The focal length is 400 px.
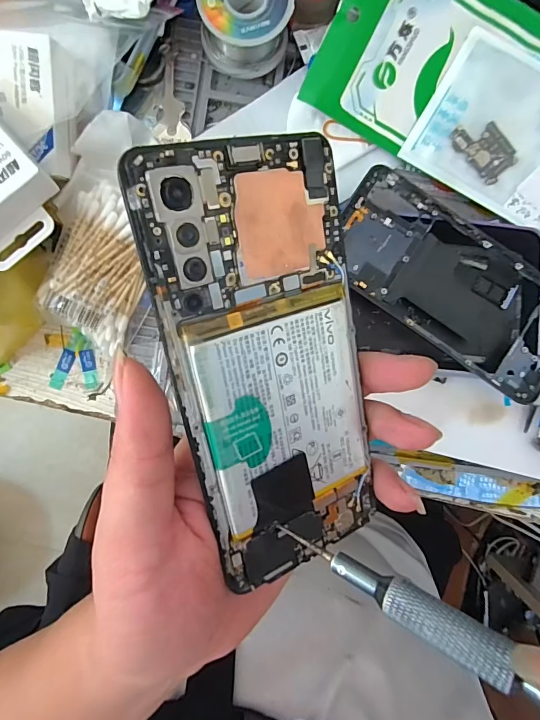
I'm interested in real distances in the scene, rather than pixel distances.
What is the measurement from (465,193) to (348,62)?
0.110 meters

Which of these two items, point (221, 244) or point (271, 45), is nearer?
point (221, 244)

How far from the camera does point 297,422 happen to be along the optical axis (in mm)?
148

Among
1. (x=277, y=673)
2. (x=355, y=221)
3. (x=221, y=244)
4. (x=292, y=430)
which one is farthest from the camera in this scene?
(x=277, y=673)

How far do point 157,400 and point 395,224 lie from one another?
0.625 feet

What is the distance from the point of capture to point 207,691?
0.264 metres

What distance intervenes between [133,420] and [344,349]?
79 millimetres

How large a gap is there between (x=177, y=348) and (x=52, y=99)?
0.191 meters

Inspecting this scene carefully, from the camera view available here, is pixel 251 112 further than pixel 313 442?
Yes

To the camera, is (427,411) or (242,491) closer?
(242,491)

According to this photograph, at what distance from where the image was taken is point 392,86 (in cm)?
25.0

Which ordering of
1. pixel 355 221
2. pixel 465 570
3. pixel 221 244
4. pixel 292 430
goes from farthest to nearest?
pixel 465 570
pixel 355 221
pixel 292 430
pixel 221 244

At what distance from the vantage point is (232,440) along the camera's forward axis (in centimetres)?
13.5

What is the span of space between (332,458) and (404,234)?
6.18 inches

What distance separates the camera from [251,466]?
0.462 ft

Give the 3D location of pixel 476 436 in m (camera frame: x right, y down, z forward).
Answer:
(0.134, 0.050, 0.269)

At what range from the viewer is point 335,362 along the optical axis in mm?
151

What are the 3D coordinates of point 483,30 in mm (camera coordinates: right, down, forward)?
(125, -194, 238)

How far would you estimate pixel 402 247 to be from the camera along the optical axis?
24.8 centimetres

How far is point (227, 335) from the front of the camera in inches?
5.02

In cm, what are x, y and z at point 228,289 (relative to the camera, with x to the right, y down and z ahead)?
(-1.3, -2.2, 12.8)

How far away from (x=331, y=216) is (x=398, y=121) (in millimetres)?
165

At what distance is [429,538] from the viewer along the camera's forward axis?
53.5 cm
